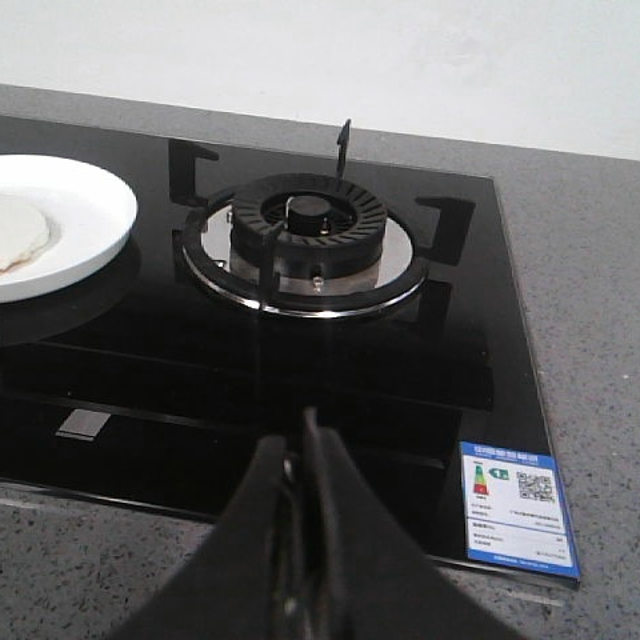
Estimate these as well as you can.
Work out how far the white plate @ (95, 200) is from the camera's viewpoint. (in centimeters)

49.5 cm

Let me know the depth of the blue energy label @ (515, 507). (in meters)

0.303 m

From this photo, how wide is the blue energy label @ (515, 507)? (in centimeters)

4.8 cm

